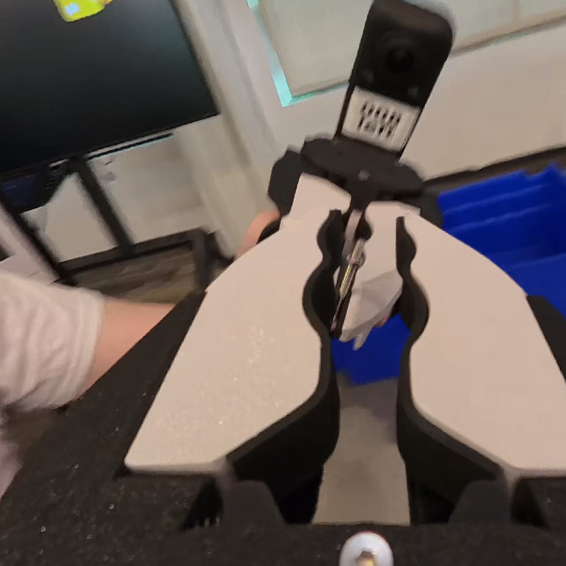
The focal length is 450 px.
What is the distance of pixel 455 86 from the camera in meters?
2.490

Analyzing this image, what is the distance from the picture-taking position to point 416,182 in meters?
0.237

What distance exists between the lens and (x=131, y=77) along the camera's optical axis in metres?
1.614

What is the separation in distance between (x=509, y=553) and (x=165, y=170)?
3.277 metres

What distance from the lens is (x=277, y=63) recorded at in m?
2.752

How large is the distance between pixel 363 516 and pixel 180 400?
31.4cm

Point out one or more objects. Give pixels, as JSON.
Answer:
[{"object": "screw", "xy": [350, 273]}]

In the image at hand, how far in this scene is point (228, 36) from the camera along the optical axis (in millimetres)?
2653

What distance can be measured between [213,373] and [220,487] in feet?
0.063

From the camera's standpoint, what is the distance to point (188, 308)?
0.309 ft

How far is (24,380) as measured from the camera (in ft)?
1.496

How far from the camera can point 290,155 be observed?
23.7 cm

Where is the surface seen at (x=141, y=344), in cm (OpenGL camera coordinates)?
(-2.4, -1.0, -8.8)

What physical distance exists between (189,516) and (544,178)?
0.565 metres

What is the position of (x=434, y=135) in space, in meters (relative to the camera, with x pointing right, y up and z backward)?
(0.967, 0.941, -2.660)
